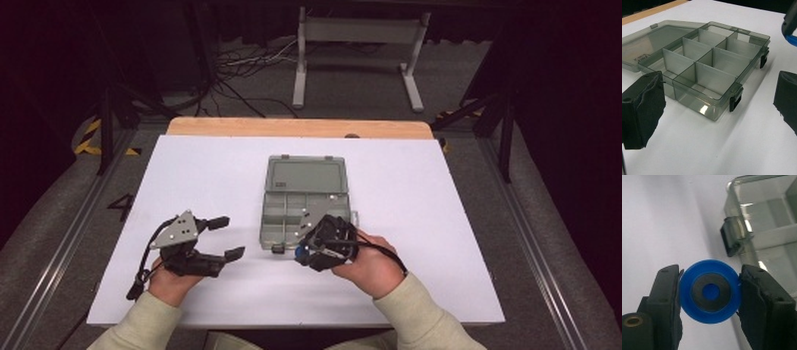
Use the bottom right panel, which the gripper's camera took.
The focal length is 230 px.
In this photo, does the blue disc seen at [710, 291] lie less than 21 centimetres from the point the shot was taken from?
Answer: Yes
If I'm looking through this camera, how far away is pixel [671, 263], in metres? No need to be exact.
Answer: 0.20
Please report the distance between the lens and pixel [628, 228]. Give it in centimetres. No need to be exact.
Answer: 20
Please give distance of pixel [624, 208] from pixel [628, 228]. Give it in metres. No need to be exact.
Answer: 0.02
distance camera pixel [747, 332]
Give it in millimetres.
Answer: 85
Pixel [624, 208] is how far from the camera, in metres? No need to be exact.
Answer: 0.21
